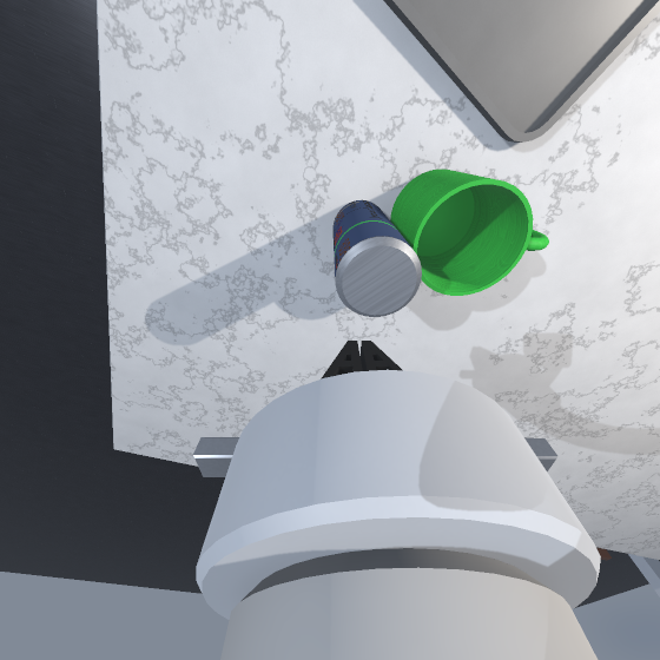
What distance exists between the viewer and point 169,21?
7.94 inches

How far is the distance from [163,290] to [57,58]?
0.909 metres

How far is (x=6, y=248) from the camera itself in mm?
978

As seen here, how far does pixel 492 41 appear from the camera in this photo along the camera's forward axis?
20.6 centimetres

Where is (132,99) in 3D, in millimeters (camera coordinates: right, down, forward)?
(-159, -186, 226)

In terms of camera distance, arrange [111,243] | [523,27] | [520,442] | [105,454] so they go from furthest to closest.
[105,454] → [111,243] → [523,27] → [520,442]

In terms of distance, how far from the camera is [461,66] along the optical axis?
0.678ft

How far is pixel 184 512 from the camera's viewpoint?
204.4 cm

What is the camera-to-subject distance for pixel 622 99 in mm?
227

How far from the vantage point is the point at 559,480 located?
0.543 m

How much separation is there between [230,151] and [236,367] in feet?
0.824

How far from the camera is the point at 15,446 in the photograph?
1602 mm

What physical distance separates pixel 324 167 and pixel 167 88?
0.135 metres

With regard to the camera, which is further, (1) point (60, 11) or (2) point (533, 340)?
(1) point (60, 11)

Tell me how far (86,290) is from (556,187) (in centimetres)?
139.6

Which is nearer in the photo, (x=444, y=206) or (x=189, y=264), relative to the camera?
(x=444, y=206)

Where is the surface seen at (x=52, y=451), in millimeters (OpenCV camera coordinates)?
(-1620, 712, 1635)
